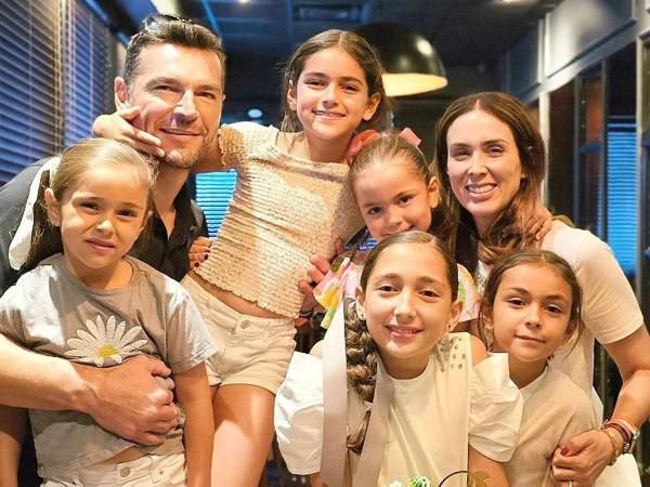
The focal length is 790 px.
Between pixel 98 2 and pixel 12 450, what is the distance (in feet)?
13.1

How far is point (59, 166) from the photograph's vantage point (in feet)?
5.13

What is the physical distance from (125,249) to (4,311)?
260 mm

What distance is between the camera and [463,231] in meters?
2.05

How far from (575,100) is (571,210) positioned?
2.74ft

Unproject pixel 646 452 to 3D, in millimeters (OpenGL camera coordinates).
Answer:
(1808, -1180, -4438)

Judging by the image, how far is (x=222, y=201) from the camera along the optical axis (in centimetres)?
395

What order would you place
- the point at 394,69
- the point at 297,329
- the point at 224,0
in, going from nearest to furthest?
the point at 297,329 → the point at 394,69 → the point at 224,0

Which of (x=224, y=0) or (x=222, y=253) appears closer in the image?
(x=222, y=253)

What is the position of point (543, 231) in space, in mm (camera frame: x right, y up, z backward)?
(528, 30, -1905)

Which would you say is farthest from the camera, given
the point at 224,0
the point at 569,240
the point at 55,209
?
the point at 224,0

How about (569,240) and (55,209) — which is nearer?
(55,209)

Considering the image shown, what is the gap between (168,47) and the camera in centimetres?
198

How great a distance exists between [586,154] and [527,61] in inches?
61.4

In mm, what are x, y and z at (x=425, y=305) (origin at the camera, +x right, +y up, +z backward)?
(201, -125, -1579)

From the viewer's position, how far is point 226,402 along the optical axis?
1.94m

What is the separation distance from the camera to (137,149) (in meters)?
1.84

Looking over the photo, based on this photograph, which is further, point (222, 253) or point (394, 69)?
point (394, 69)

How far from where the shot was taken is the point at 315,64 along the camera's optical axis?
2109 mm

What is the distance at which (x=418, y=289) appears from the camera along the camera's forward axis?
1.59m

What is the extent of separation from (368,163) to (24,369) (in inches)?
37.0

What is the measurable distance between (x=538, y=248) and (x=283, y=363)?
70cm

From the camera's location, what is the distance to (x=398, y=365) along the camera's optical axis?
1.66 meters
